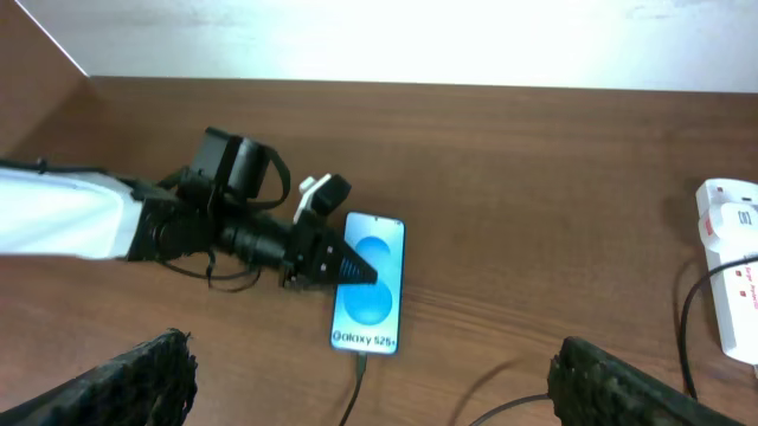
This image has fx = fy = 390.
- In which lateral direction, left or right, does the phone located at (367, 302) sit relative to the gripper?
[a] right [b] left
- b
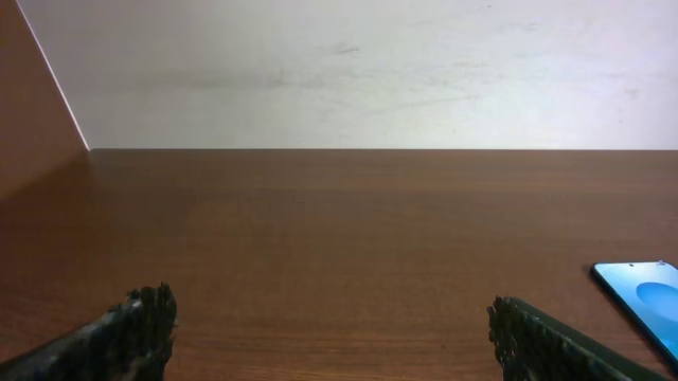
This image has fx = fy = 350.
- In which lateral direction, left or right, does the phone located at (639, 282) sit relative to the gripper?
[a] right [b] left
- a
